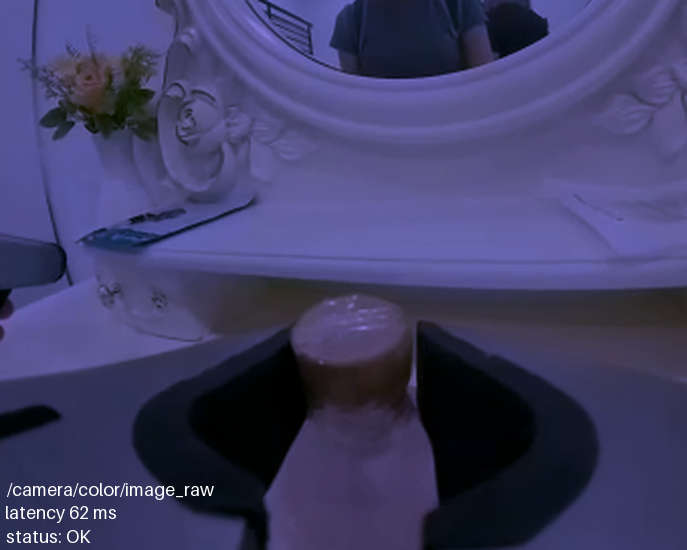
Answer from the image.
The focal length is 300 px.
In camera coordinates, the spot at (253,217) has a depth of 25.2 centimeters.
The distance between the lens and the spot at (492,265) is 12.3 centimeters.
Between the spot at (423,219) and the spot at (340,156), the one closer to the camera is the spot at (423,219).
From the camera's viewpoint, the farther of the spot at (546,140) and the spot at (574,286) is the spot at (546,140).
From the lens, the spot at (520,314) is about 21.6 centimeters away.
